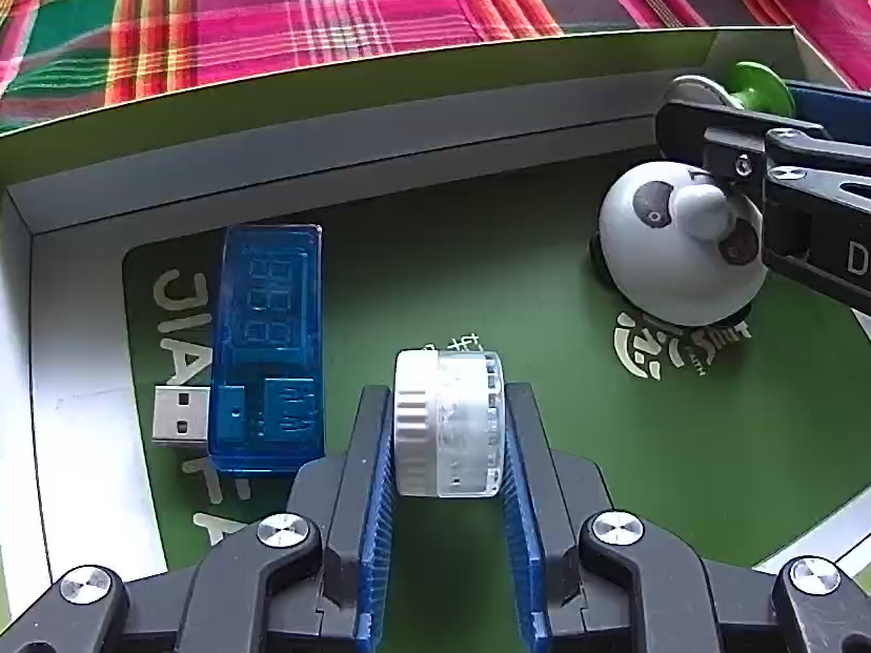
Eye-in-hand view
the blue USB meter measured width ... 0.021 m.
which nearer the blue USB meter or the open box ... The blue USB meter.
